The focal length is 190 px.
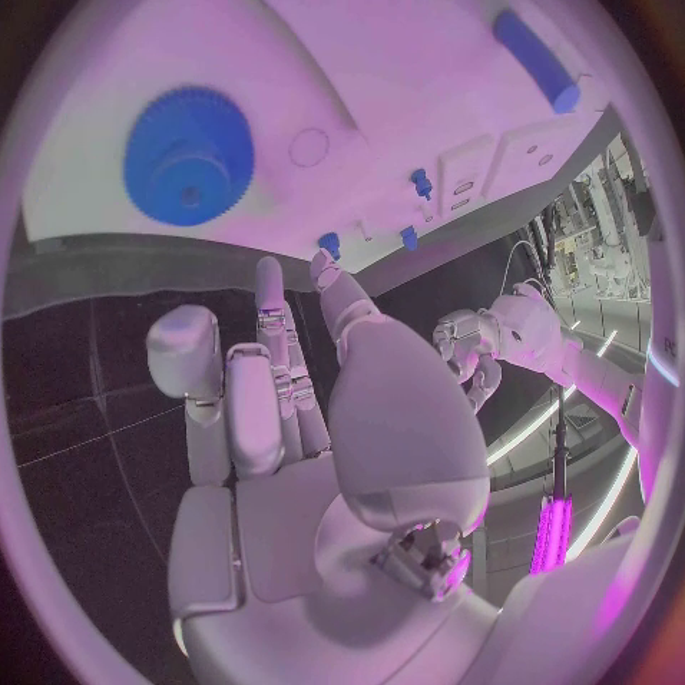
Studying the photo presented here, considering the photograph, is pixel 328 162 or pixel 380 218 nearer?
pixel 328 162

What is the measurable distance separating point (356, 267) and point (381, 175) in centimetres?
20.5

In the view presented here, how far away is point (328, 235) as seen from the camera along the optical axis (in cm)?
18.4

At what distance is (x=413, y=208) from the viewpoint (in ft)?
0.638

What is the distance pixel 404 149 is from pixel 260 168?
0.322 ft

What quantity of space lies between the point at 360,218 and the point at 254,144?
0.130m

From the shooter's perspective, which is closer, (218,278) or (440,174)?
(440,174)

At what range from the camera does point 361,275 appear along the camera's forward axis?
0.399 m

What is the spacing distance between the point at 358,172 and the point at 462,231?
323mm

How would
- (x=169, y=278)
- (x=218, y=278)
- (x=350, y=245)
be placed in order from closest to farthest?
1. (x=169, y=278)
2. (x=218, y=278)
3. (x=350, y=245)

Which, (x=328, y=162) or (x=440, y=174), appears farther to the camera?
(x=440, y=174)

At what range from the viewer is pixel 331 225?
175mm

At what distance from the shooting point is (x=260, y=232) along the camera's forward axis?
14.1cm

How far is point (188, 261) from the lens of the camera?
12.8cm

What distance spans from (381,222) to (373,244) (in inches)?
2.08

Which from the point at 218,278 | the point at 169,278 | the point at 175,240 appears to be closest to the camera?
the point at 175,240

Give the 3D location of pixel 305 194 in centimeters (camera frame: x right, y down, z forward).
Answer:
(-2.6, -8.5, 12.2)

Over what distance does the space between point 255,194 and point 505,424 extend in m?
1.693

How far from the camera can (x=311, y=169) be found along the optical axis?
102mm

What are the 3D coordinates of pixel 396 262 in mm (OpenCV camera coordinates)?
(119, -140, 405)

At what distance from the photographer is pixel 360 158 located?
106 mm

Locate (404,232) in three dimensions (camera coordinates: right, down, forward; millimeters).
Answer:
(86, -120, 242)

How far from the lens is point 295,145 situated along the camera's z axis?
81mm
